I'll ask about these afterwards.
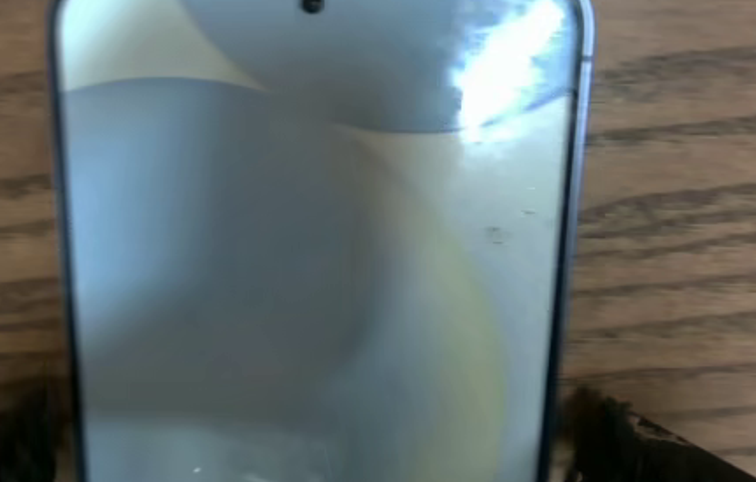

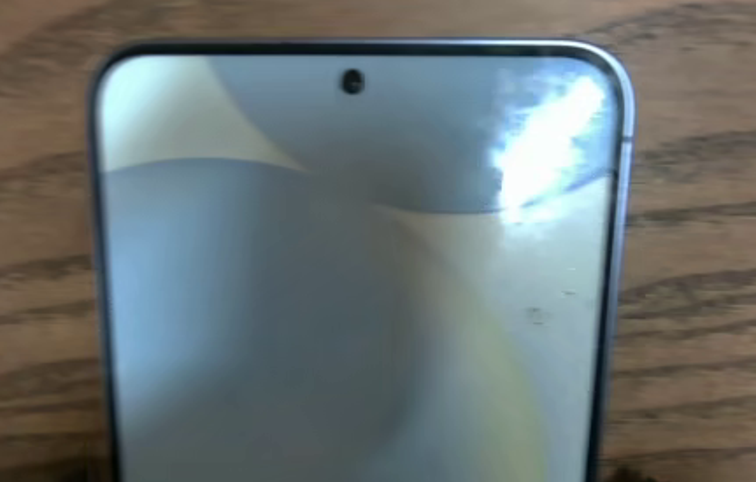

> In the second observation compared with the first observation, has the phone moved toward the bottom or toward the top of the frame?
toward the bottom
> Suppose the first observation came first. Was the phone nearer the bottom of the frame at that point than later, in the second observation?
no
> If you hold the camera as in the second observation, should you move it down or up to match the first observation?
down
